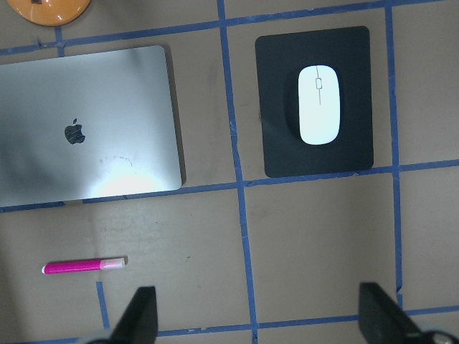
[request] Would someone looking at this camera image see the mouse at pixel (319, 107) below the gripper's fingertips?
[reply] No.
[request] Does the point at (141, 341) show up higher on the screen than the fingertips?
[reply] No.
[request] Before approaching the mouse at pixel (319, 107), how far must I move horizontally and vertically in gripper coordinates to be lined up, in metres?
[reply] The in-plane displacement from the gripper axis to the mouse at pixel (319, 107) amounts to 0.113 metres to the right and 0.120 metres up.
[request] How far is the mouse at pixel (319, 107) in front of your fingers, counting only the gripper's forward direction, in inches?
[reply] About 12.8 inches along the axis.
